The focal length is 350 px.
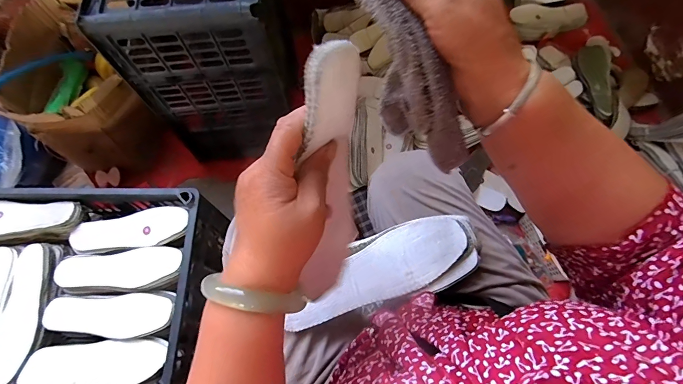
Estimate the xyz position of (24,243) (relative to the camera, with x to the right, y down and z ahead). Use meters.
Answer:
(-0.592, 0.096, 0.653)

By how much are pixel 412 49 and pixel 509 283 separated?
301mm

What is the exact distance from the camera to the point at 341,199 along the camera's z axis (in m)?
0.306

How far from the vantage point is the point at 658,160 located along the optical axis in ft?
2.947

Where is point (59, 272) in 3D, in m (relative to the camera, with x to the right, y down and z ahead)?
(-0.500, 0.143, 0.619)

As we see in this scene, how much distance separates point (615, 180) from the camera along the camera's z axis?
255mm

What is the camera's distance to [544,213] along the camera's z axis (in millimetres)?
290

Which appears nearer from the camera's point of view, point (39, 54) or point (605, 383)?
point (605, 383)

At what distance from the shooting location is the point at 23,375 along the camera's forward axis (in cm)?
54.3

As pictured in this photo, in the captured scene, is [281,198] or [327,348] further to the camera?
[327,348]

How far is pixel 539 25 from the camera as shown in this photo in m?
1.111

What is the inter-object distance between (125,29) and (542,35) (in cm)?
114.0

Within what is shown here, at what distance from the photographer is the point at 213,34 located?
564 mm

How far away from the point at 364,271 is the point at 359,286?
0.018 m

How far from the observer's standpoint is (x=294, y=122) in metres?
0.234

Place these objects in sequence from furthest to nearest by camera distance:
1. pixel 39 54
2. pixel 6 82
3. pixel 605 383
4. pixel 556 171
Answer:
pixel 39 54
pixel 6 82
pixel 556 171
pixel 605 383

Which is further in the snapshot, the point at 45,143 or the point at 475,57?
the point at 45,143

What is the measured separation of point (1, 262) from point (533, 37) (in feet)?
4.757

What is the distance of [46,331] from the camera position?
58.9 cm

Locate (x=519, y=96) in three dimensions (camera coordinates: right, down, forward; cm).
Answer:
(12.4, -6.7, 24.3)

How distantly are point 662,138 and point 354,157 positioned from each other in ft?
2.645

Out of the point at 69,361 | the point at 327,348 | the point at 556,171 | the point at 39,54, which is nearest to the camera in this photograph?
the point at 556,171

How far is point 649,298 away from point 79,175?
1177 millimetres
